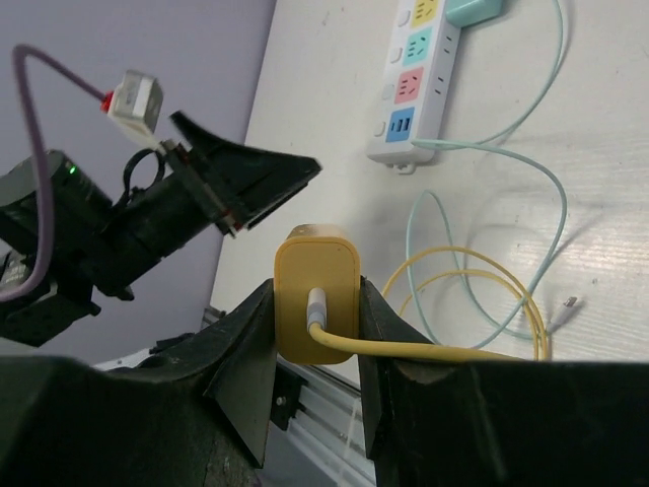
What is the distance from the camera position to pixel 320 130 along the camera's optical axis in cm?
59.8

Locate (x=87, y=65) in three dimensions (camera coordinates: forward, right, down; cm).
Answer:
(69.4, -43.2, -31.0)

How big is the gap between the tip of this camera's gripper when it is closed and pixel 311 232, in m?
0.024

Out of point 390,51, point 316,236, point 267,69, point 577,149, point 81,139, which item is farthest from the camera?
point 267,69

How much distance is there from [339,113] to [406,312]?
31.5cm

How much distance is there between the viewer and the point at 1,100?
62.2 centimetres

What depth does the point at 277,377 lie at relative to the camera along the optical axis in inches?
20.56

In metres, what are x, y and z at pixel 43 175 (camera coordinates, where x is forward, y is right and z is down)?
(0.261, -0.192, -0.044)

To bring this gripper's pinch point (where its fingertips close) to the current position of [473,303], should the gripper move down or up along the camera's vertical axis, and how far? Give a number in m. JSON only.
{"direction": "down", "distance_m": 0.034}

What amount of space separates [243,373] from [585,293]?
0.255m

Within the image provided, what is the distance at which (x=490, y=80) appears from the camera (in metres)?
0.364

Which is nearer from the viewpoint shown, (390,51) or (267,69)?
(390,51)

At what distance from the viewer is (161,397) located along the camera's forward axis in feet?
0.172

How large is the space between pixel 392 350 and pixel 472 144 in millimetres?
321

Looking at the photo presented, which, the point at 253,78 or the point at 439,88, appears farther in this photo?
the point at 253,78

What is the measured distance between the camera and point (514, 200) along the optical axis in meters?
0.320

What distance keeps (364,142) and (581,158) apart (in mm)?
267

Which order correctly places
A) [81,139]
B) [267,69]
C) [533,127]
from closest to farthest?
[533,127] < [81,139] < [267,69]

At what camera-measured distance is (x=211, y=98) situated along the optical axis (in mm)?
823

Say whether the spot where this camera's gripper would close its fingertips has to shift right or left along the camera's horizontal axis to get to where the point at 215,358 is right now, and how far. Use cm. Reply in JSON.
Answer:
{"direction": "left", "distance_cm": 1.8}

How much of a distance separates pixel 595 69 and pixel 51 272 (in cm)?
43.5

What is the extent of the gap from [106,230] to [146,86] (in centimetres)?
12.4

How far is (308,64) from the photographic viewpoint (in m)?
0.677

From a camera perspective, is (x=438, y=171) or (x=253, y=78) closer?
(x=438, y=171)

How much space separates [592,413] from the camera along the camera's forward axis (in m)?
0.031

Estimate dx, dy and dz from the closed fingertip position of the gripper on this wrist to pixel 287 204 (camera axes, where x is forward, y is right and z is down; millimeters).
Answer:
(487, -67, -77)

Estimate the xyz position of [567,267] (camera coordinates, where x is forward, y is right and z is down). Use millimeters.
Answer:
(277, 165, 18)
